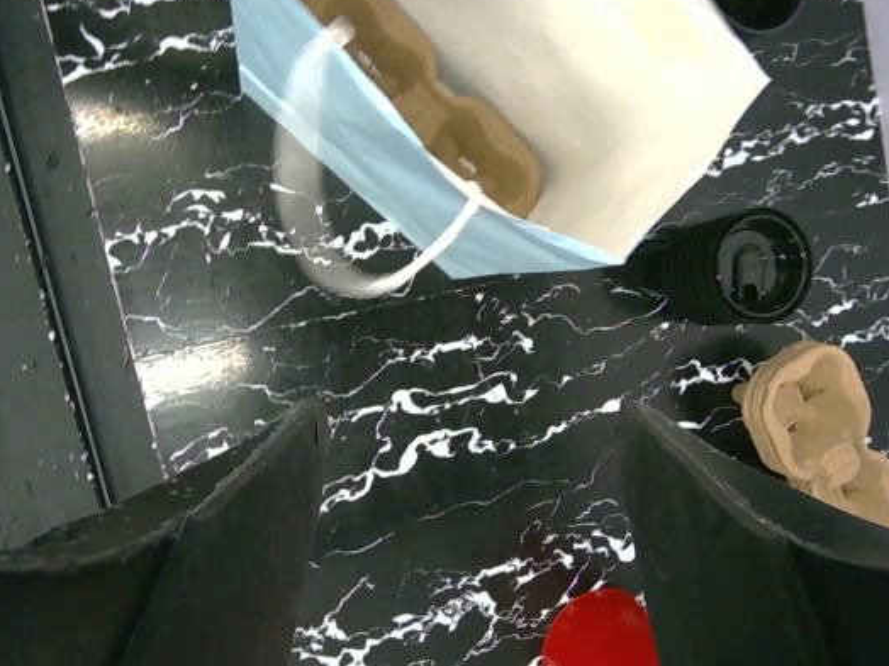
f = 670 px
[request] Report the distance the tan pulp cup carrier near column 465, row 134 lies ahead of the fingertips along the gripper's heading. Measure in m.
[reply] Roughly 0.35 m ahead of the tips.
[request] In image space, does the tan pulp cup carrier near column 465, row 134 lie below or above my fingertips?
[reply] In the photo, the tan pulp cup carrier near column 465, row 134 is above the fingertips.
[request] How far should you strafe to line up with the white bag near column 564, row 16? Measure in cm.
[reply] About 5 cm right.
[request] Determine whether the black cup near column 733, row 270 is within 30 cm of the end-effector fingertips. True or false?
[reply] False
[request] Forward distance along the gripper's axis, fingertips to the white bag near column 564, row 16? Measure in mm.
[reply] Around 280 mm to go.
